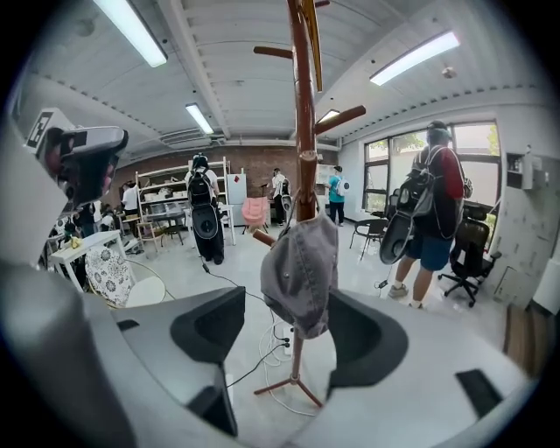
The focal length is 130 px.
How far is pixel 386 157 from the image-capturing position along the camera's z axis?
9.174 feet

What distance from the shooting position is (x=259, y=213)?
333.8 cm

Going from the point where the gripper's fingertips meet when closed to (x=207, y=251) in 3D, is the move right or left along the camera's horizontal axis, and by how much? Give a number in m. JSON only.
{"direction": "left", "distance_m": 1.193}

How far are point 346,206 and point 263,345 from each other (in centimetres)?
463.6

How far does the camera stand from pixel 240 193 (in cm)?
364.9

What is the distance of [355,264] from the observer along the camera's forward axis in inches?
70.12

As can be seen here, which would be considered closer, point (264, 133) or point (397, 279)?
point (397, 279)

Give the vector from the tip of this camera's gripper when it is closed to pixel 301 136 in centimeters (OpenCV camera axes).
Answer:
(3.8, -20.0, 9.2)

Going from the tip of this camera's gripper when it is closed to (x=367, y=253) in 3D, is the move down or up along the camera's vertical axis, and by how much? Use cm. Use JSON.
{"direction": "down", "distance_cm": 46.4}

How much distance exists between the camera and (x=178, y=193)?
3.240 meters

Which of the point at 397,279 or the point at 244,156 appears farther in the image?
the point at 244,156

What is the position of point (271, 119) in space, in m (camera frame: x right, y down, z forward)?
(-0.297, -2.702, 2.891)

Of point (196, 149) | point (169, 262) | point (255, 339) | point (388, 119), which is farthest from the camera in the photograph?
point (196, 149)

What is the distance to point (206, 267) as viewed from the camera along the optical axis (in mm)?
1678

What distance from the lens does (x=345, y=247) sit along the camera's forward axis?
2385mm

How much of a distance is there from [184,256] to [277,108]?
3595 millimetres

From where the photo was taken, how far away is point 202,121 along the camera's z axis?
6.506 feet

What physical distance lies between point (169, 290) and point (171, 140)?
13.032ft

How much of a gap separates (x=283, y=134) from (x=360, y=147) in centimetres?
245.2

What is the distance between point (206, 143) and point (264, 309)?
447.4 centimetres

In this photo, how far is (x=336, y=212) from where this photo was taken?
12.004 ft

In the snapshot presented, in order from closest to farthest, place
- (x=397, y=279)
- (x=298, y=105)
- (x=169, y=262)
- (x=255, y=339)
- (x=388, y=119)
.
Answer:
1. (x=298, y=105)
2. (x=255, y=339)
3. (x=397, y=279)
4. (x=169, y=262)
5. (x=388, y=119)

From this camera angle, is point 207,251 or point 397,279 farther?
point 207,251

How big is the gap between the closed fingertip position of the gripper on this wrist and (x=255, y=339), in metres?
1.176

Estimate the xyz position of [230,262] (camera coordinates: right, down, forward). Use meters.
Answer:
(-0.830, 0.615, 1.963)

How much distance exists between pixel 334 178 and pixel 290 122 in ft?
6.453

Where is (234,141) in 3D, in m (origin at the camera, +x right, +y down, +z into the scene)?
(-1.465, -2.471, 3.444)
